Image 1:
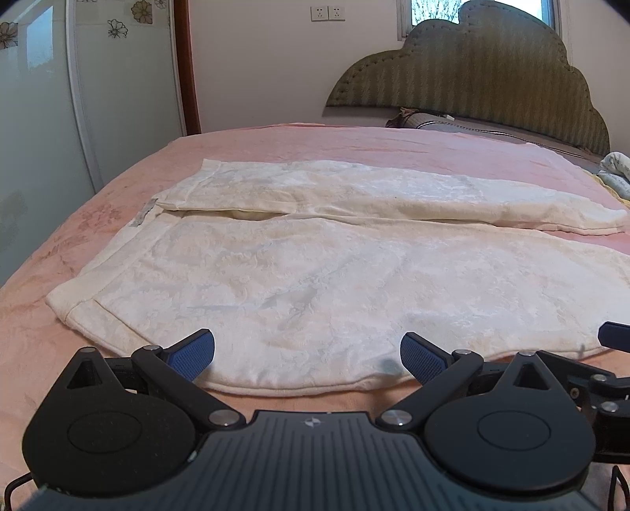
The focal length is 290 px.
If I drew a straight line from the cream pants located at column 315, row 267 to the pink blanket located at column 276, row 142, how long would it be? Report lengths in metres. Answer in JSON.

{"value_m": 0.428}

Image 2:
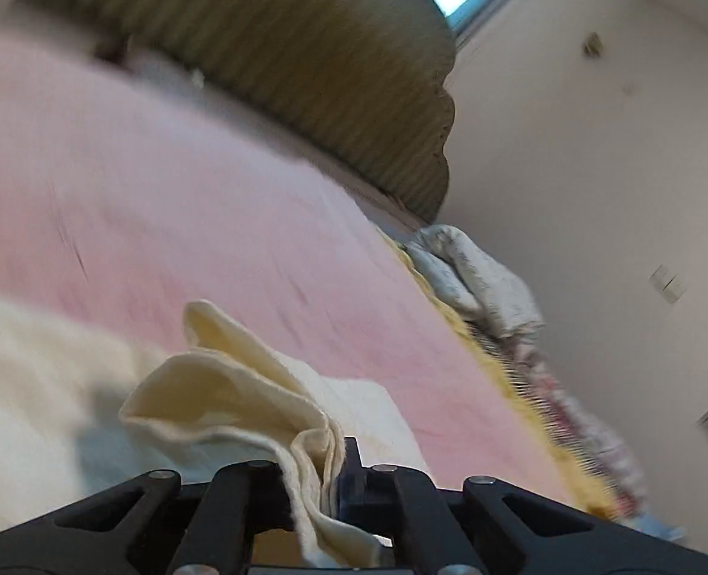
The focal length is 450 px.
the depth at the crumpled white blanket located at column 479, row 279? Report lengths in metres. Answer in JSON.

{"value_m": 1.033}

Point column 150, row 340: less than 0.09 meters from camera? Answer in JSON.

{"value": false}

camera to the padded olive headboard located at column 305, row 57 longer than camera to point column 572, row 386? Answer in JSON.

{"value": false}

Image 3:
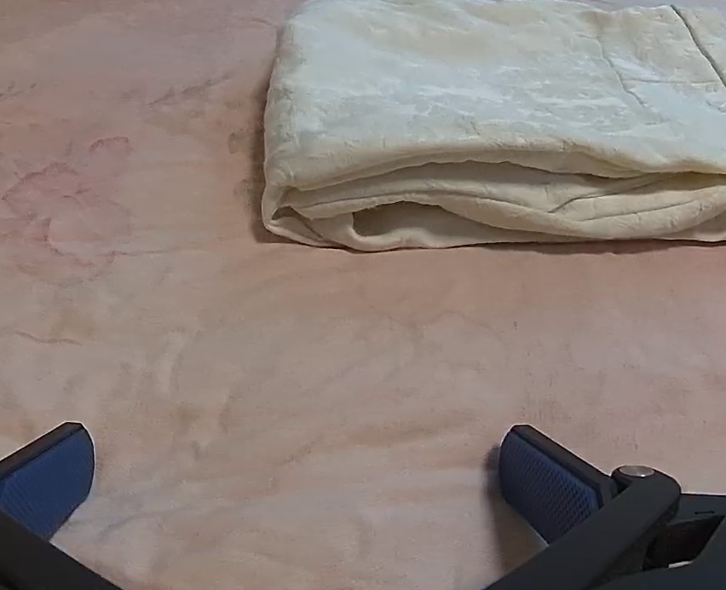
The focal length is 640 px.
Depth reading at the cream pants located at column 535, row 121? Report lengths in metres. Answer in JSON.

{"value_m": 0.205}

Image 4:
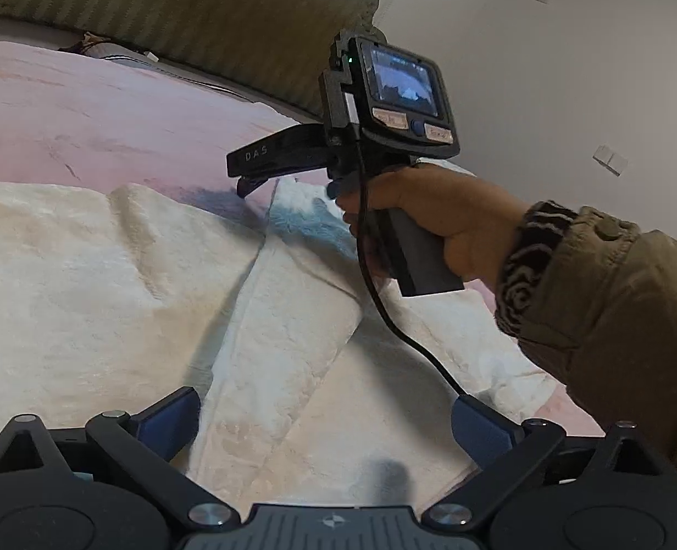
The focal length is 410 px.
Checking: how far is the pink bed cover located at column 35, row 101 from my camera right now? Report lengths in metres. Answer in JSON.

{"value_m": 0.265}

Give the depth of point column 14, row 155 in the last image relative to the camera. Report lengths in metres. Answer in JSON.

{"value_m": 0.188}

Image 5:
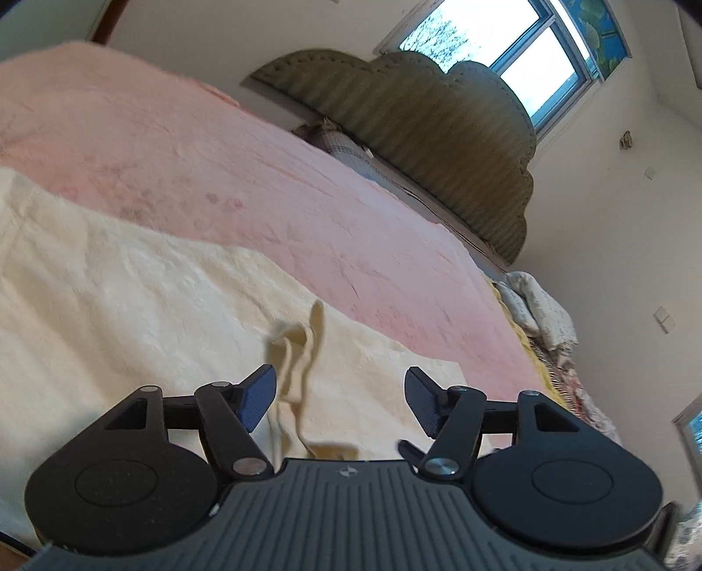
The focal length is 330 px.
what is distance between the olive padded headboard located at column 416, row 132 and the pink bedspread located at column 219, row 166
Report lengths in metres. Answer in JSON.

{"value_m": 1.301}

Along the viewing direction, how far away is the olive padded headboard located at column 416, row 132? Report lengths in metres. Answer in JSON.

{"value_m": 1.408}

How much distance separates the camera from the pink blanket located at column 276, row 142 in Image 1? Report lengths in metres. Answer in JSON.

{"value_m": 0.573}

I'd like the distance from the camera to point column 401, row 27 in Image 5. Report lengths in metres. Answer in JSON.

{"value_m": 1.071}

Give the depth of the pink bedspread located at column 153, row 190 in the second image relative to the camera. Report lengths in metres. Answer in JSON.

{"value_m": 0.331}

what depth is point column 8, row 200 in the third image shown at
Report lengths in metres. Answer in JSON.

{"value_m": 0.220}

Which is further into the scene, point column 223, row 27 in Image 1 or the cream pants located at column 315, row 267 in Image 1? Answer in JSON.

{"value": "point column 223, row 27 in Image 1"}

